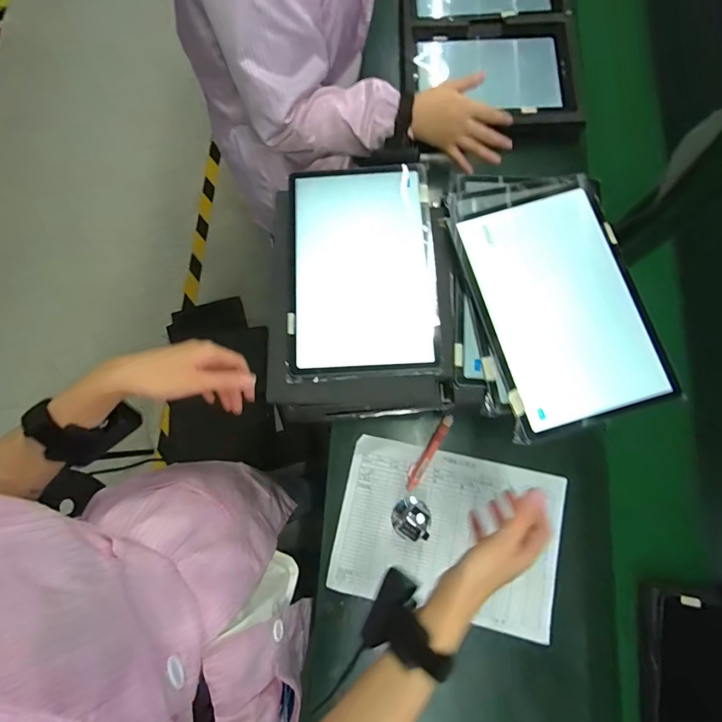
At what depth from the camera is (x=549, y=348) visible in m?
0.436

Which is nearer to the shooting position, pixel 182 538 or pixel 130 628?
pixel 130 628

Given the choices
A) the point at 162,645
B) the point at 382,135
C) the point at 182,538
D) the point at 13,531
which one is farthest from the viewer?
the point at 382,135

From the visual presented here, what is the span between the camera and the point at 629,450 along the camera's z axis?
0.624 m

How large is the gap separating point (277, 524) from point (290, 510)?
84 mm

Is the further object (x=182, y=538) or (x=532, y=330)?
(x=532, y=330)

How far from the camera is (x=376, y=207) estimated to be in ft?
1.623

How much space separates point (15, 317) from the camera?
184.9 cm

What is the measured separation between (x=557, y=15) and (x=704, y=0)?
1698mm

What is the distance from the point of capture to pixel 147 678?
0.224m

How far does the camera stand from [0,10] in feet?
5.864

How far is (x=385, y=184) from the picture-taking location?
49.4cm

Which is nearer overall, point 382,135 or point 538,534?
point 538,534

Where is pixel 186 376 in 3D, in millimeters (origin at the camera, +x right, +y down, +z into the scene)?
(-165, 15, 387)

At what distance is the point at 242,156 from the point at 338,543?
0.768m

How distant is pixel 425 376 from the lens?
44.9 cm

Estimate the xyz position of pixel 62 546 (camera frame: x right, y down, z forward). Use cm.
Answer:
(-16.4, 10.2, 22.4)

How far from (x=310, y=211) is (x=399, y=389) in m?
0.239

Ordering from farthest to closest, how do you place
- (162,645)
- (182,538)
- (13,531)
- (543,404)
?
(543,404)
(182,538)
(162,645)
(13,531)

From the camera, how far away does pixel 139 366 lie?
373 millimetres

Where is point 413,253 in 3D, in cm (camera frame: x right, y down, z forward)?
(6.5, -13.2, 50.2)

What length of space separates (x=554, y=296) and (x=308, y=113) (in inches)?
18.10

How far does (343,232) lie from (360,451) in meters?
0.298
